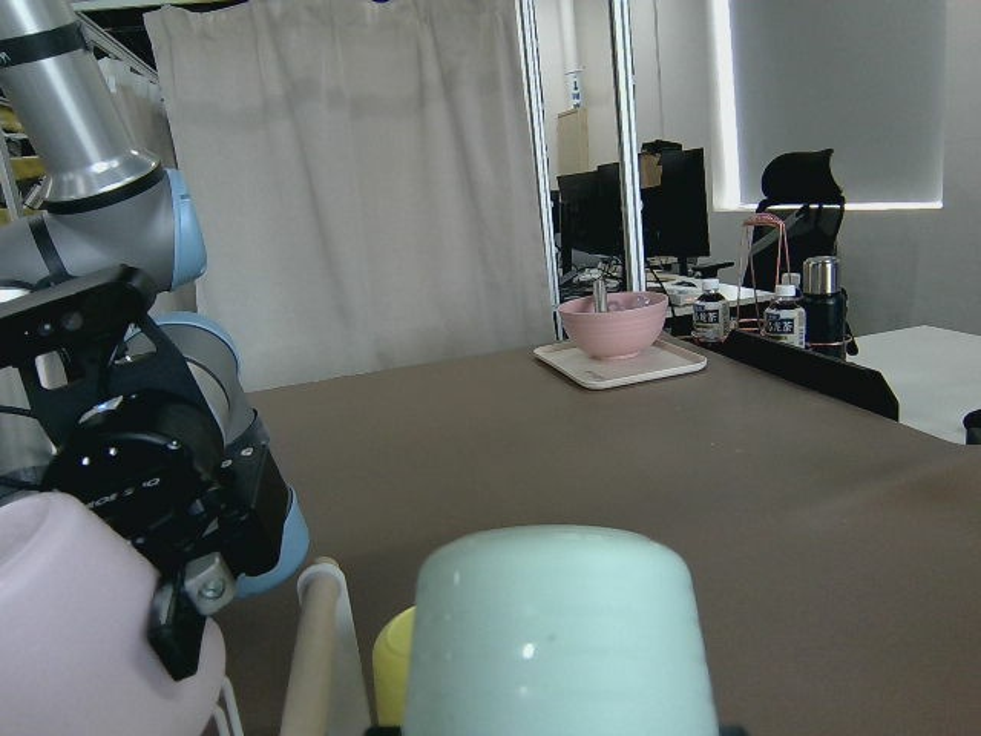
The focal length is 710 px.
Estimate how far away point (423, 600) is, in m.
0.116
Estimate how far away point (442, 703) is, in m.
0.102
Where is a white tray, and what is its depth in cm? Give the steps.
Pixel: (659, 361)
Opposite edges: (551, 364), (704, 364)
Size in pixels = 704 − 551 = 153 px
Actual size ≈ 25.7 cm
Distance from the camera = focal length × actual size ÷ size in pixels = 710 × 25.7 ÷ 153 = 119.3 cm
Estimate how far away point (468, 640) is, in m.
0.104
